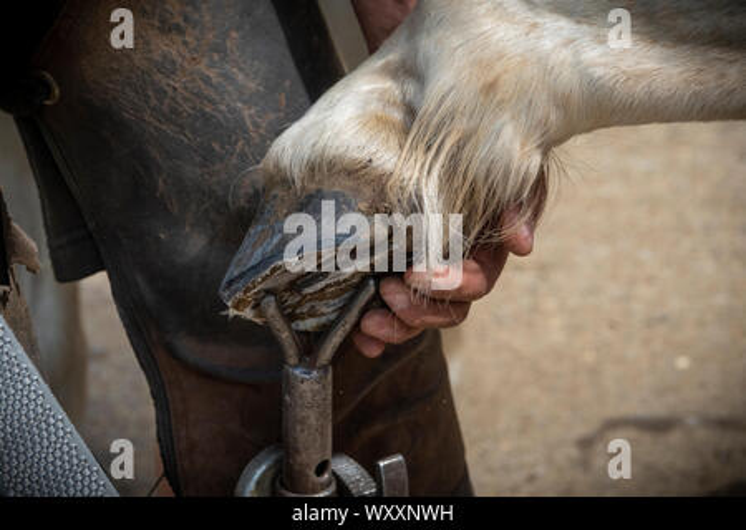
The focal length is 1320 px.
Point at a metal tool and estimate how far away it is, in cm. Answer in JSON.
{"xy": [315, 421], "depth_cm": 108.2}
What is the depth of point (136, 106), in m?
1.12
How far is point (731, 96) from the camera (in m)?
0.97
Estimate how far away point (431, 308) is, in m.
1.09
